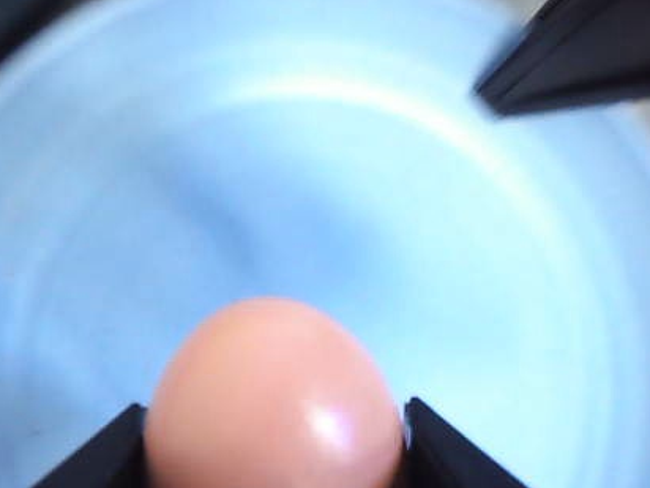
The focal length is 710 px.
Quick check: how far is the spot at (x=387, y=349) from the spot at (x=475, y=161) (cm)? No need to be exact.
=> 6 centimetres.
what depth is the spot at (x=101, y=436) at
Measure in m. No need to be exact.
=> 0.11 metres.
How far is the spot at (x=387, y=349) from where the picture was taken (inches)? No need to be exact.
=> 8 inches.
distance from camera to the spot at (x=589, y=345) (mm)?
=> 206 millimetres.
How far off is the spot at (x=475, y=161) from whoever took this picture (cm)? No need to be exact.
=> 22 centimetres.
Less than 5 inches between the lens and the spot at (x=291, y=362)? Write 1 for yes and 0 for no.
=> 1
